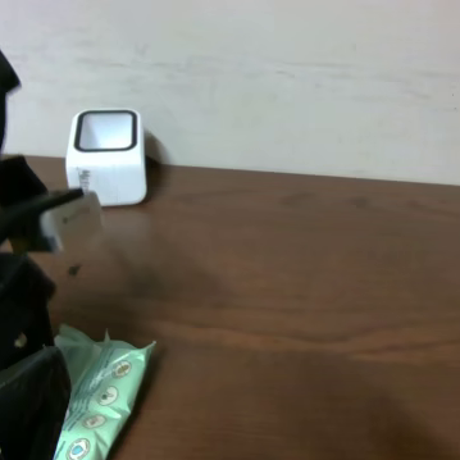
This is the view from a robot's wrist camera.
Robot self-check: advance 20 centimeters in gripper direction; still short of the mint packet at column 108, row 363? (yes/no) No
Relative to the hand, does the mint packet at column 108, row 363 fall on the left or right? Left
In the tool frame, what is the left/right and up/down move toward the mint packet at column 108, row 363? Left 10.7 centimeters, down 12.1 centimeters
